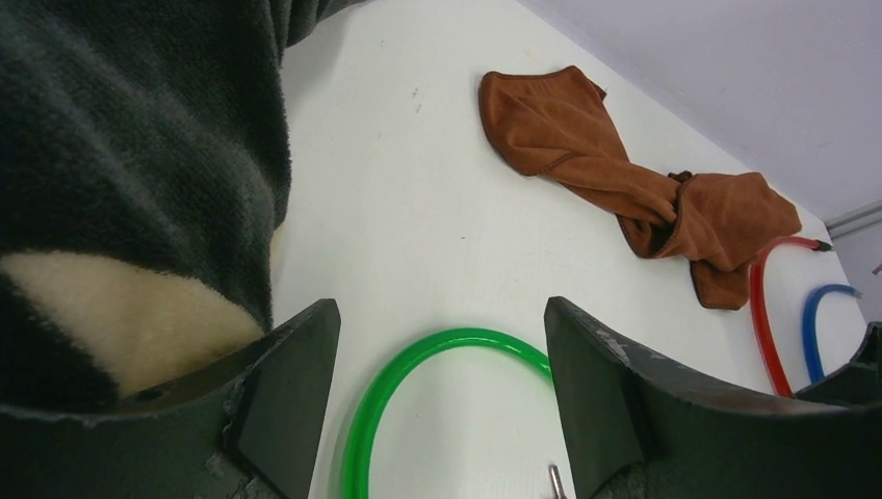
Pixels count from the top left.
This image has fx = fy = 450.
Let me know the depth of the brown cloth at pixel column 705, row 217. Report lengths in cm. A rough figure will do. Format: JSON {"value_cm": 49}
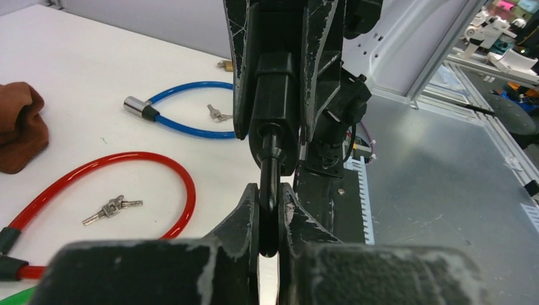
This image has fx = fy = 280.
Let me know the depth of the brown cloth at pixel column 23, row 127. Report lengths in cm. A rough figure will do. Format: JSON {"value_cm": 39}
